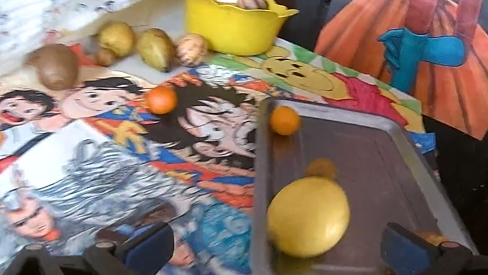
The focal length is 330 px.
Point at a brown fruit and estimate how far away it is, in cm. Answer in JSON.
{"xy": [56, 63], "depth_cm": 29.6}
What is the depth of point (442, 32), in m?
0.774
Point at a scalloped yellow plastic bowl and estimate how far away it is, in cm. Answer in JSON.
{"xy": [231, 29], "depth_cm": 49.8}
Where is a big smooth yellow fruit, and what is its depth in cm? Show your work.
Position in the image: (309, 213)
Endpoints: (267, 217), (350, 217)
Size in pixels = 350 - 267 = 83 px
Actual size ≈ 5.7 cm
Distance from the camera = focal length * actual size / size in pixels = 330 * 5.7 / 83 = 22.7 cm
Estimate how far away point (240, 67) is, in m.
0.527
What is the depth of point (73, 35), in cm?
35.5
